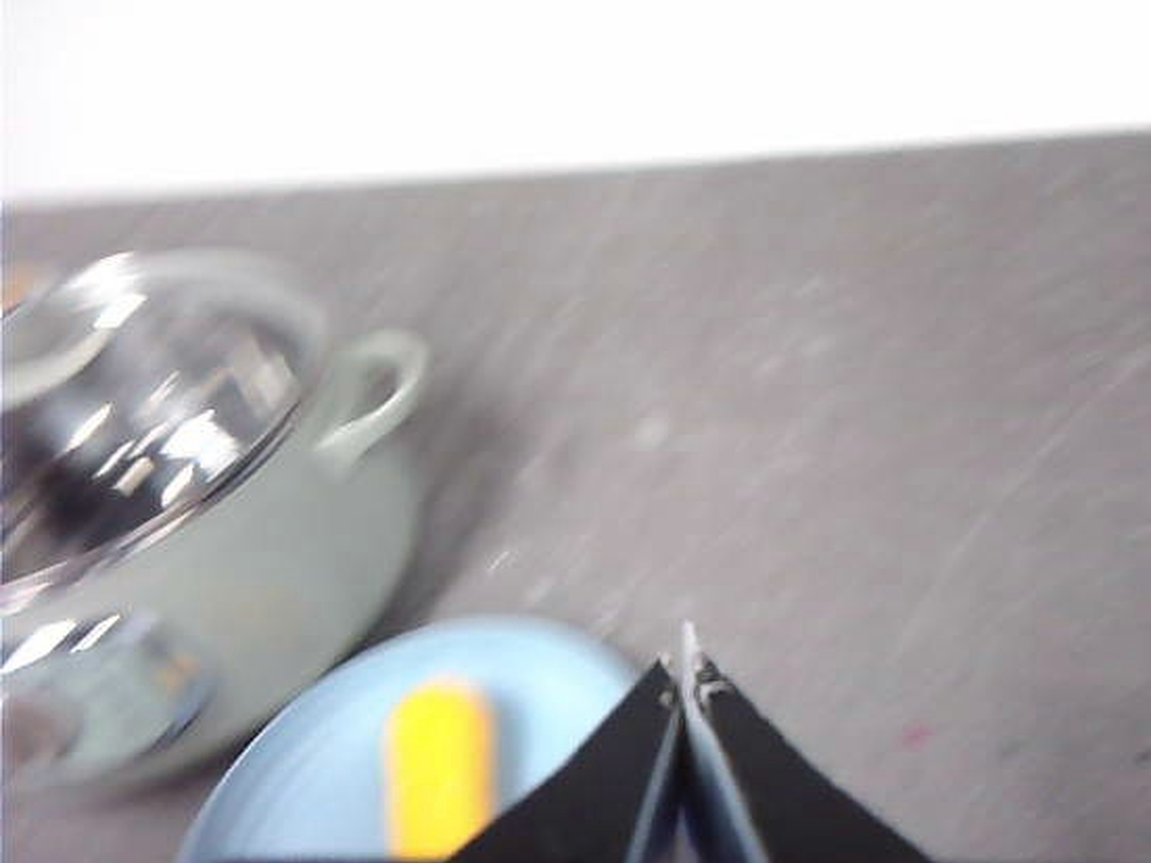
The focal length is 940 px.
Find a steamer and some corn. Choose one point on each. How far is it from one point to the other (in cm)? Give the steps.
Steamer: at (230, 523), depth ~ 36.9 cm
Corn: at (441, 763), depth ~ 37.6 cm
Offset in the image plane ~ 12.5 cm
Depth offset = 37.6 - 36.9 = 0.7 cm
Distance = sqrt(offset in the image plane**2 + depth offset**2) = sqrt(12.5**2 + 0.7**2) = 12.5 cm
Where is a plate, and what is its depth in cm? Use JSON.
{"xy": [293, 784], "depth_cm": 41.3}
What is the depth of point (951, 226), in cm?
65.2
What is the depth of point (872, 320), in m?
0.595
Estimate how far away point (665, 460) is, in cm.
53.6
